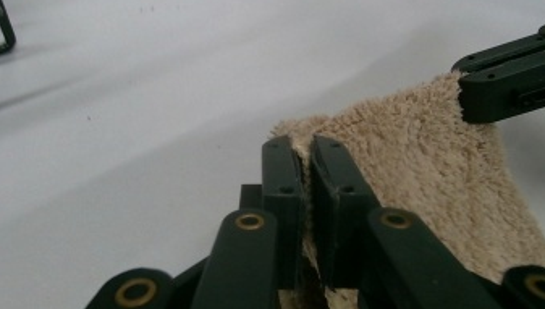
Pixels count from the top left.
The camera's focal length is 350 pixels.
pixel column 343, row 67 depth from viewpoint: 21.7 centimeters
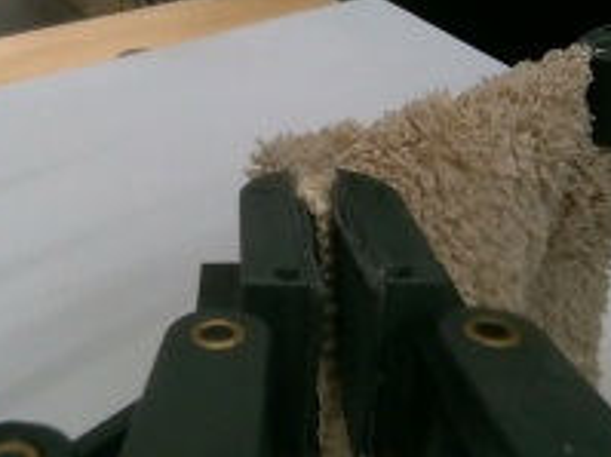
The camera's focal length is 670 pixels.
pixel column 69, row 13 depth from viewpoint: 176.4 centimeters
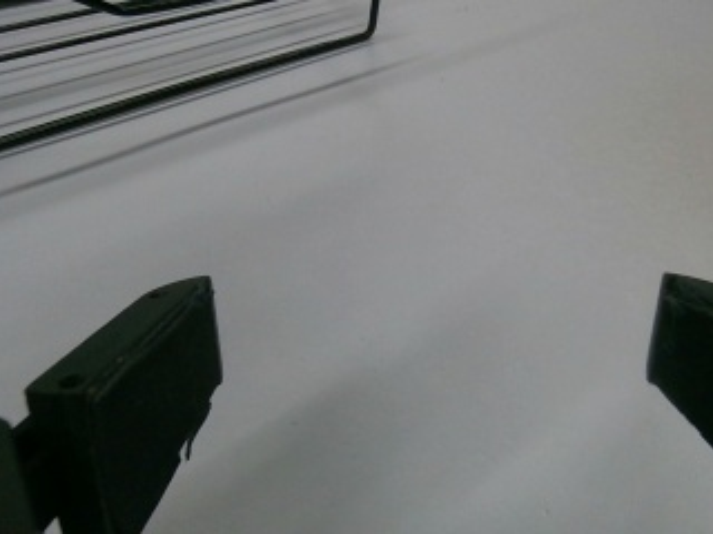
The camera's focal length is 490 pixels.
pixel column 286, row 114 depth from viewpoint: 21.8 centimeters
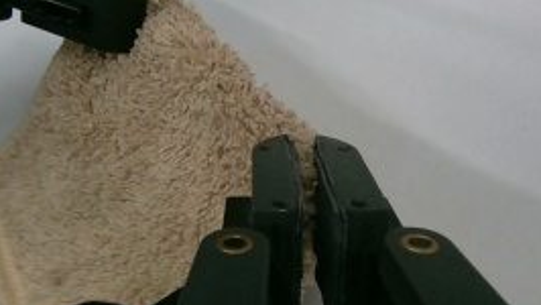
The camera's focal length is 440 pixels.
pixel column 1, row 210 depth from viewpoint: 18.7 centimeters
